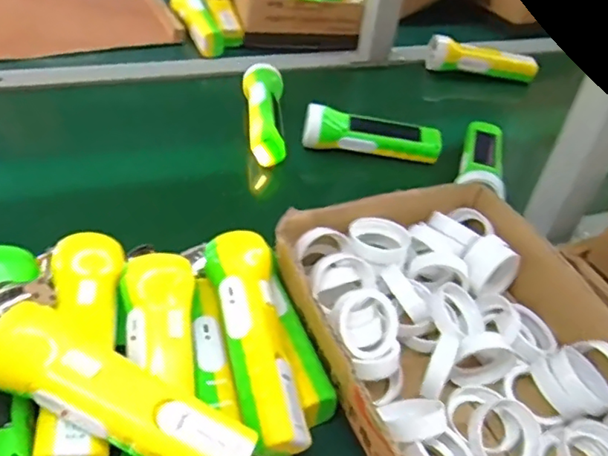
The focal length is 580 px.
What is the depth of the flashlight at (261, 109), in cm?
72.1
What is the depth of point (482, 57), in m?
0.887
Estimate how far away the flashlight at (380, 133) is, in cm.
71.0
